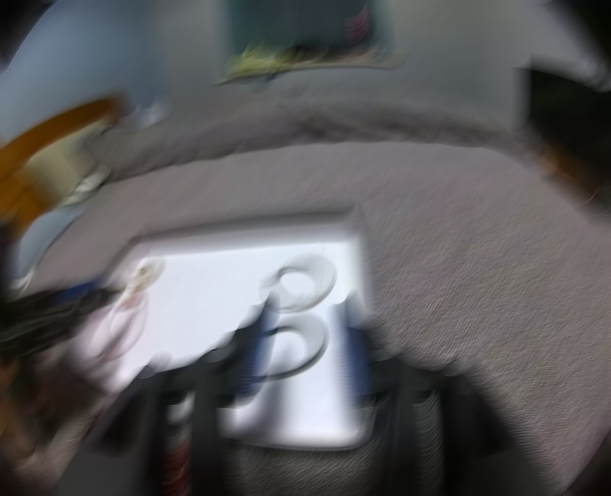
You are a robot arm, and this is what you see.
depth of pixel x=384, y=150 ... 43.9 centimetres
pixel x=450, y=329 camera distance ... 13.7 centimetres
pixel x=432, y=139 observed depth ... 48.4 centimetres
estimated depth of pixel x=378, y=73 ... 157.4 centimetres
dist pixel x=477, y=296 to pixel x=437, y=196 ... 17.1 centimetres
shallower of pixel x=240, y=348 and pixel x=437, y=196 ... pixel x=240, y=348
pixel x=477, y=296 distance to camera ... 15.2 centimetres
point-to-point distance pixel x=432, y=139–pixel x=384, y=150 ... 18.0 centimetres
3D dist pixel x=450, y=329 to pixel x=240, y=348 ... 14.2 centimetres
